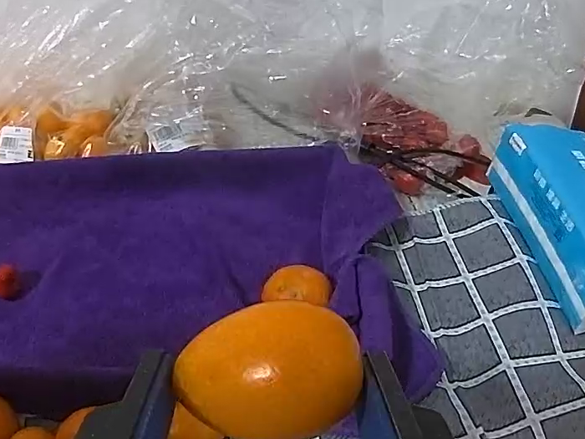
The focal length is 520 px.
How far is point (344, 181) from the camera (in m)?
0.374
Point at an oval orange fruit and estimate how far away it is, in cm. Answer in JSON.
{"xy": [276, 372], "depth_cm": 9.7}
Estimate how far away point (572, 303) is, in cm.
29.0
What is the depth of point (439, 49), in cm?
45.2
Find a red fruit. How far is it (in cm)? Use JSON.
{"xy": [2, 282], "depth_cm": 32.4}
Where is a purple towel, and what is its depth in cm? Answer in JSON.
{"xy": [127, 251], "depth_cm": 36.8}
